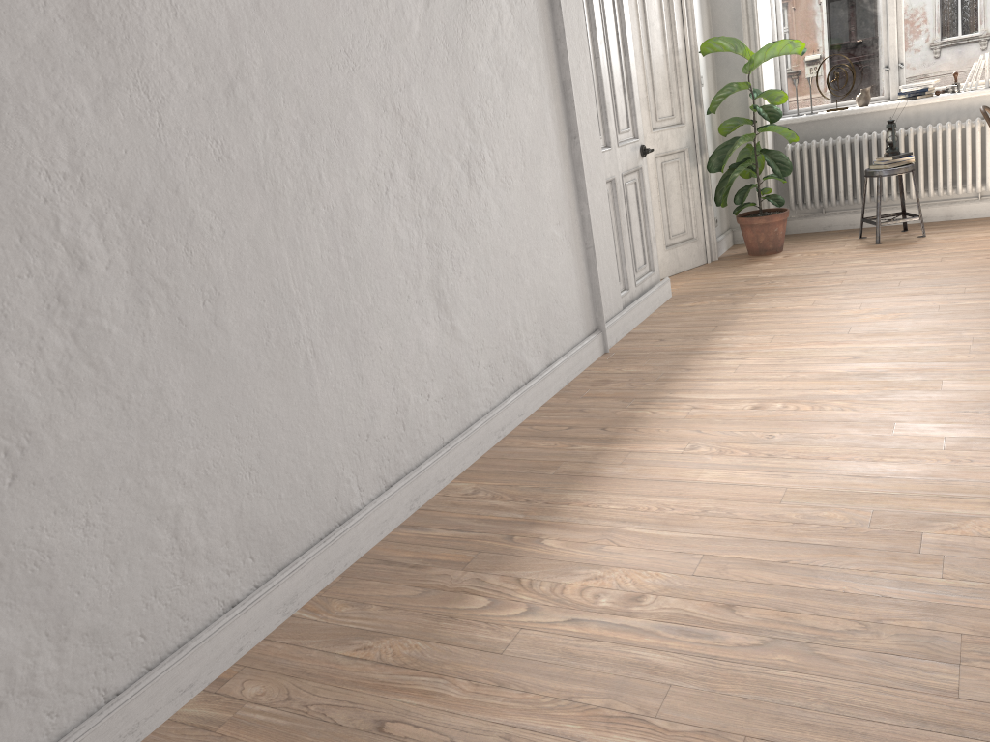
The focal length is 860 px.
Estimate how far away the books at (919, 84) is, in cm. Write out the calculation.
Opposite edges: (899, 87), (936, 83)
True span: about 28.8 cm
Span in the image = sqrt((936 - 899)^2 + (87 - 83)^2) = 37 px
Distance = focal length * true span / span in the image = 860 * 28.8 / 37 = 669.4 cm
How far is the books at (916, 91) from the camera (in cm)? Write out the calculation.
Opposite edges: (898, 93), (934, 88)
True span: about 27.9 cm
Span in the image = sqrt((934 - 898)^2 + (93 - 88)^2) = 36 px
Distance = focal length * true span / span in the image = 860 * 27.9 / 36 = 666.5 cm
